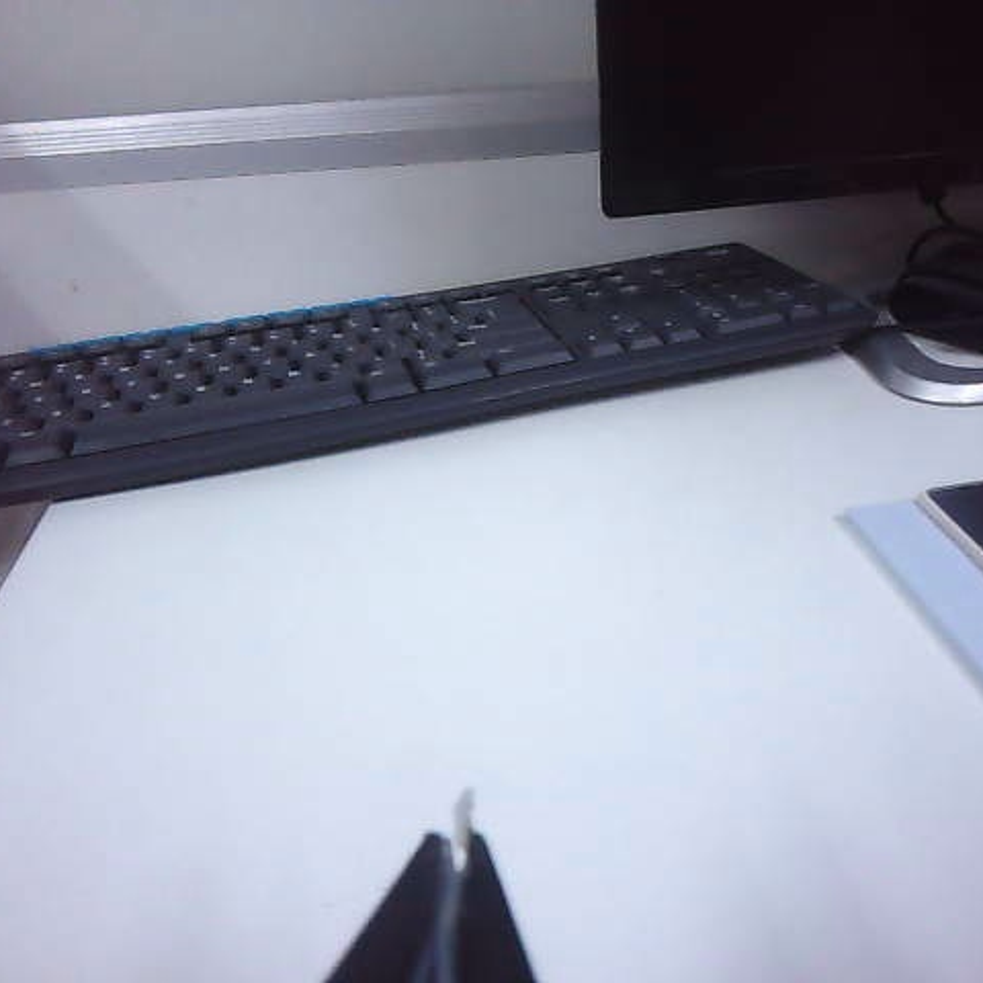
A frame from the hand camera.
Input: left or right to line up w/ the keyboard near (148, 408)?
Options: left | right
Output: left
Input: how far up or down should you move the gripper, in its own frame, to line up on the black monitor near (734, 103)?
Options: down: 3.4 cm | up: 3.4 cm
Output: up: 3.4 cm
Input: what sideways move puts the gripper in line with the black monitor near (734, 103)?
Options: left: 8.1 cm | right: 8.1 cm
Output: right: 8.1 cm
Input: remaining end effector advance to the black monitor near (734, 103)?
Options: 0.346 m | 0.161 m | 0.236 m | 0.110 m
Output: 0.346 m
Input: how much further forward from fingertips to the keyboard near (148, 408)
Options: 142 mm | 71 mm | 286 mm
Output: 286 mm
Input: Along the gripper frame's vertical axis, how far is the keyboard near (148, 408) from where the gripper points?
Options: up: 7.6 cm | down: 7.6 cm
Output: down: 7.6 cm
